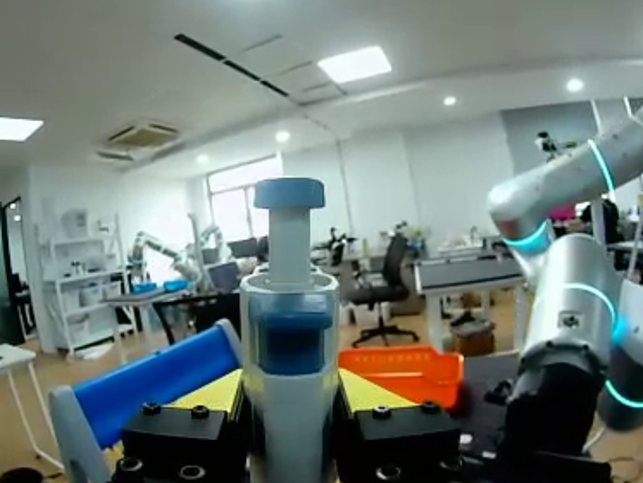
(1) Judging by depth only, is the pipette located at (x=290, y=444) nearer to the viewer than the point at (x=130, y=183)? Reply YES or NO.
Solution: YES.
